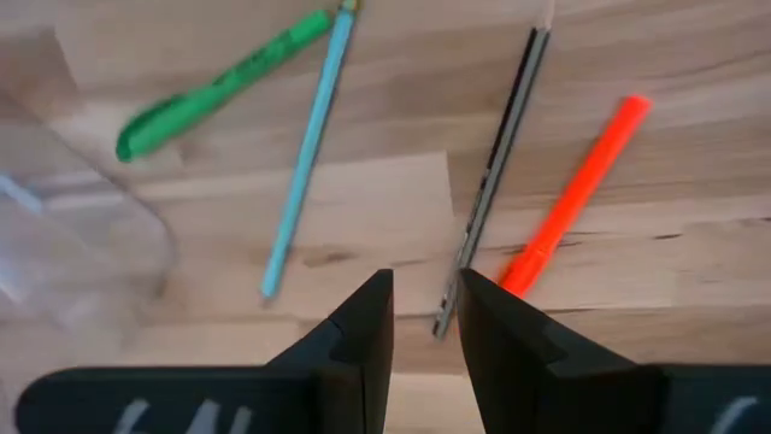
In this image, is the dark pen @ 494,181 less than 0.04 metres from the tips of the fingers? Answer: No
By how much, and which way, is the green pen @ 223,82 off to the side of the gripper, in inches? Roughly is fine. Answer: 4 to the left
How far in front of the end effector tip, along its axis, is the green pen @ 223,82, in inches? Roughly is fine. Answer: 4
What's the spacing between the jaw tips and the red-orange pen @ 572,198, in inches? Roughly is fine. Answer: 4
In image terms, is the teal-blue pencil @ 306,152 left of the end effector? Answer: Yes
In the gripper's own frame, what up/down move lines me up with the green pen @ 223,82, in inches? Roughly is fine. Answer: 2 up
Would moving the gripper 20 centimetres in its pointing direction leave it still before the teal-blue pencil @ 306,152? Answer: No
